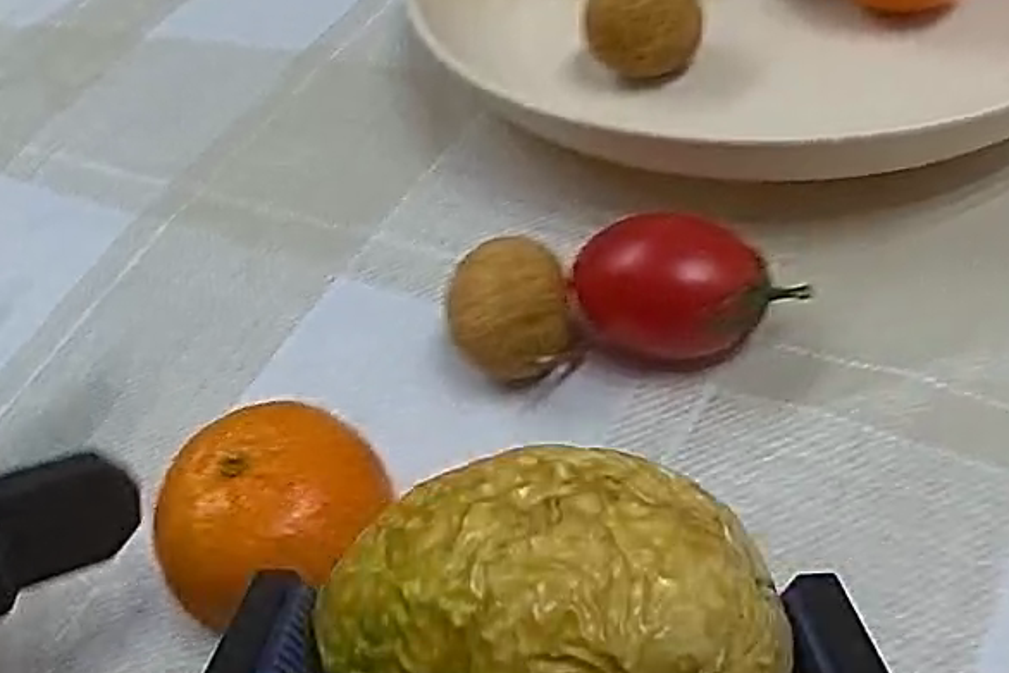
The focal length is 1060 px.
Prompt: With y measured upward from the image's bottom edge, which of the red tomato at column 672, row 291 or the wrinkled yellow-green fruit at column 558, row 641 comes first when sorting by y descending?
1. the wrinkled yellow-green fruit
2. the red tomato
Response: 2. the red tomato

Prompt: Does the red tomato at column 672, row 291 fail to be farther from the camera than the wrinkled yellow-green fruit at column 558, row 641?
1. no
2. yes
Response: 1. no

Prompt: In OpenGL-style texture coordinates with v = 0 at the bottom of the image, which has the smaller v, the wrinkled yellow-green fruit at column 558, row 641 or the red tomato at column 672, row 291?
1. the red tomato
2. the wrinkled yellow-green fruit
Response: 2. the wrinkled yellow-green fruit

